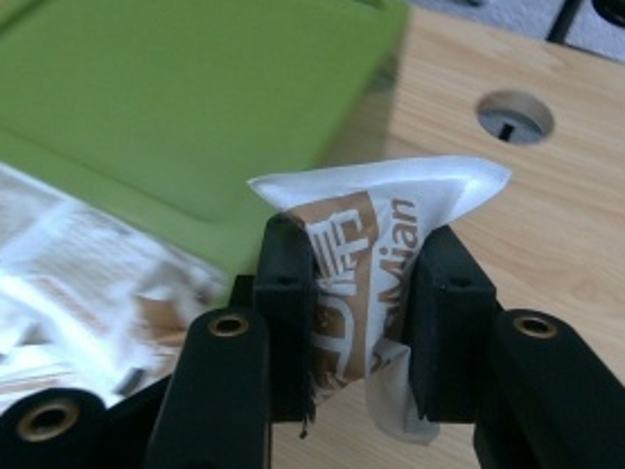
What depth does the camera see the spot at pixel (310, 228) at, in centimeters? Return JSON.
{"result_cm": 8.7}
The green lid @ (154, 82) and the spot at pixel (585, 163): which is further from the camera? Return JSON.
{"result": "spot at pixel (585, 163)"}
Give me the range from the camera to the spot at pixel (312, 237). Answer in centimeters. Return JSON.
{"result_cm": 8.7}
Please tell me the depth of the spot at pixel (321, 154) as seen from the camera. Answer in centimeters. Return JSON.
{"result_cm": 13.7}
